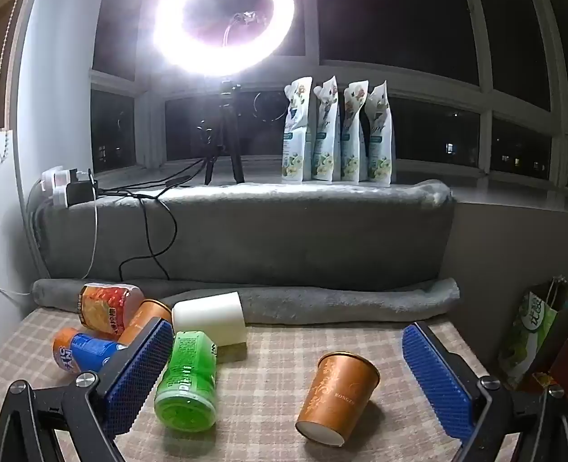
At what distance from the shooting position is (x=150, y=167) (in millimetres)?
1109

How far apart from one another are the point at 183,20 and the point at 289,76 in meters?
0.706

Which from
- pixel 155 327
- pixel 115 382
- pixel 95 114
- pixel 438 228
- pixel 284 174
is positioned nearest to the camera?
pixel 115 382

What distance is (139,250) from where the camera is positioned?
0.442 metres

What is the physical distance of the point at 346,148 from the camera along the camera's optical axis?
57.4 cm

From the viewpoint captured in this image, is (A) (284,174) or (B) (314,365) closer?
(B) (314,365)

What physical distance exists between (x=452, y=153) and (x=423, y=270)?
102.0 centimetres

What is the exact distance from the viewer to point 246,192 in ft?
1.393

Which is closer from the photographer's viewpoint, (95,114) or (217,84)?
(95,114)

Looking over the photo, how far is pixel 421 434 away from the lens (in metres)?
0.210

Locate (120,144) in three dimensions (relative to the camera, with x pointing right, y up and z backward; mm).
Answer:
(-671, 363, -970)

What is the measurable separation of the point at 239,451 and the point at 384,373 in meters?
0.205

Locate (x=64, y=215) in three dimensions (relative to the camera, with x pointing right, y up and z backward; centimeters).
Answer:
(-43.3, 3.7, -42.4)

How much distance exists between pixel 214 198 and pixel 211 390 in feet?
0.914

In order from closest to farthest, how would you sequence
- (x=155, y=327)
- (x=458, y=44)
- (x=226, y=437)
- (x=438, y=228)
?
1. (x=155, y=327)
2. (x=226, y=437)
3. (x=438, y=228)
4. (x=458, y=44)

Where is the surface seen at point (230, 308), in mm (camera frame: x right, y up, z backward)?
(-70, -103, -354)

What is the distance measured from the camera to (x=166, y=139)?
3.782ft

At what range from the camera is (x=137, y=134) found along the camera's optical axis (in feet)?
3.447

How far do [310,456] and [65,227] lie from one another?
1.851 ft

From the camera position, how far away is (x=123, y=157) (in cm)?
100.0

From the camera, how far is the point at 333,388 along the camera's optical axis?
23.1cm

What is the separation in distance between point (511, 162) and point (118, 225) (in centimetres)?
172.2

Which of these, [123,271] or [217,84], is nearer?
[123,271]
